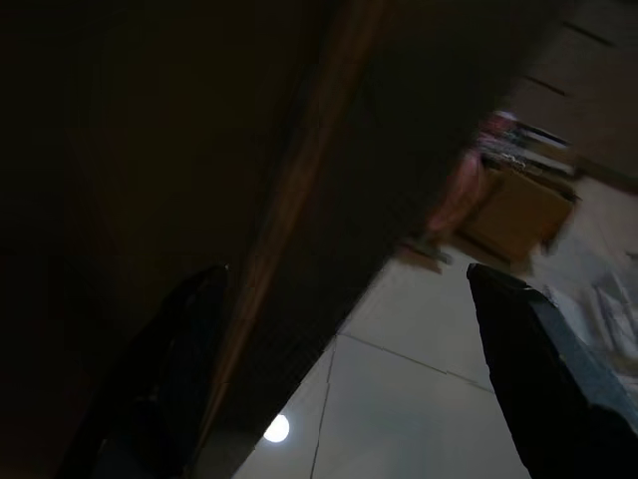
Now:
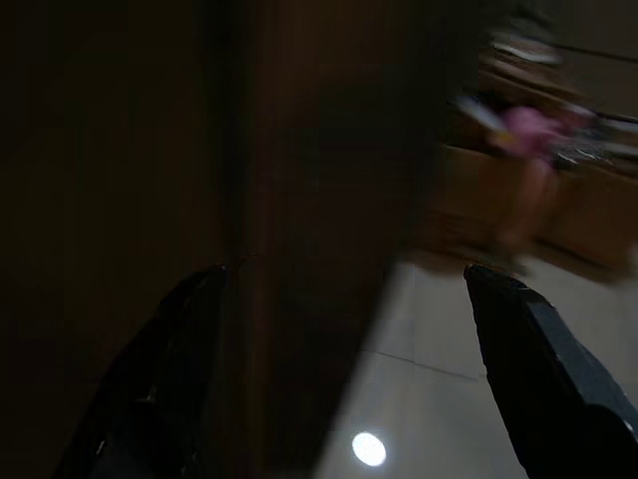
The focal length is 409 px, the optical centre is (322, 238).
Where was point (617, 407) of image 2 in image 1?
on the gripper
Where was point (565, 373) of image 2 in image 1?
on the gripper
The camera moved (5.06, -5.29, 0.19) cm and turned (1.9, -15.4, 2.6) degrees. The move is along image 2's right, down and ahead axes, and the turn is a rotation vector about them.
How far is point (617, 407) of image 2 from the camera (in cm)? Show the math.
Same point in image 1: it moves with the camera, so can't triangulate
Estimated depth ≈ 6.3 cm
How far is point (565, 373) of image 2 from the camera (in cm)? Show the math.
Same point in image 1: it moves with the camera, so can't triangulate
Estimated depth ≈ 6.6 cm
